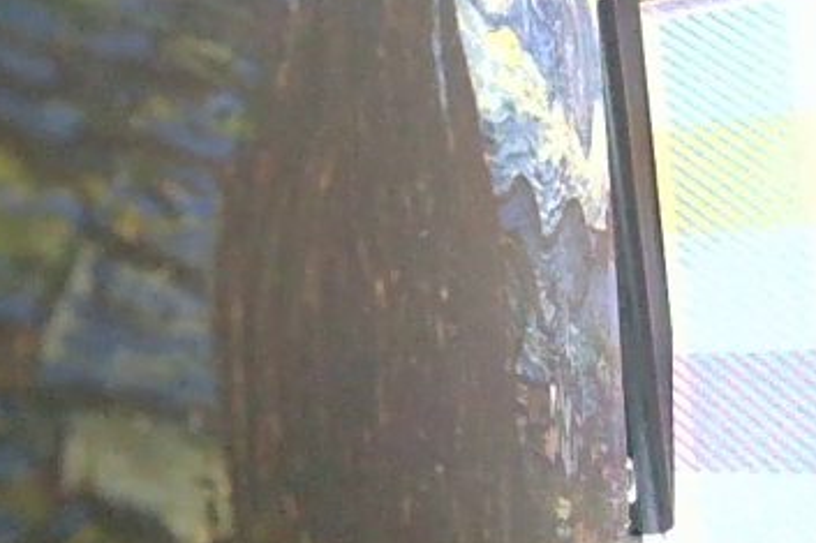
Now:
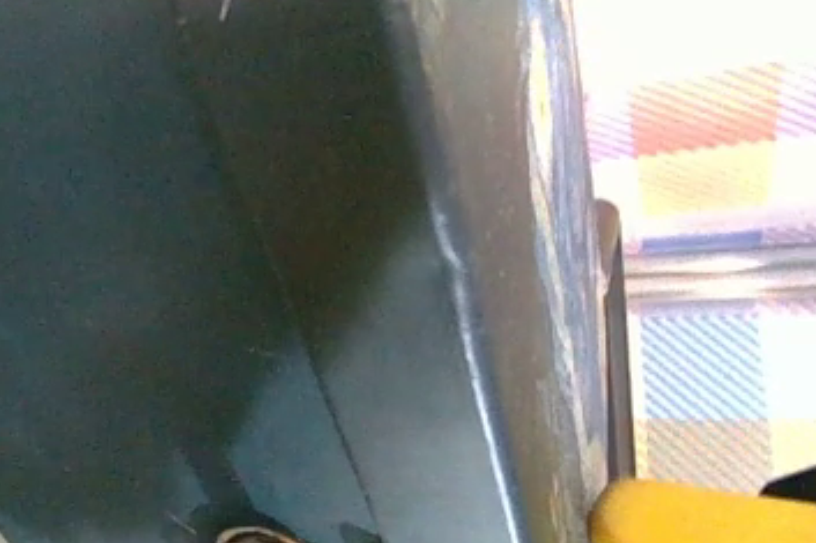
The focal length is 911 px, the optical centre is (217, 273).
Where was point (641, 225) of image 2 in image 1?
out of view
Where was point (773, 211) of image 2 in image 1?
out of view
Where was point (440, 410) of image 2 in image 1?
moved
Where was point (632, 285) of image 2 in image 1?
out of view
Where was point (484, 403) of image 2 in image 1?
moved
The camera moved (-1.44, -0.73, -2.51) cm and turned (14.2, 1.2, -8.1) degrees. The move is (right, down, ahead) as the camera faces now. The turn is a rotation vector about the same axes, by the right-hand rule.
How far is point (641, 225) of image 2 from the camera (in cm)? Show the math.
Match in image 1: out of view, so can't triangulate
Depth by eye ≈ 72.8 cm
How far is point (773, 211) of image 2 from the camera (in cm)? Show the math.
Match in image 1: out of view, so can't triangulate
Depth by eye ≈ 68.3 cm
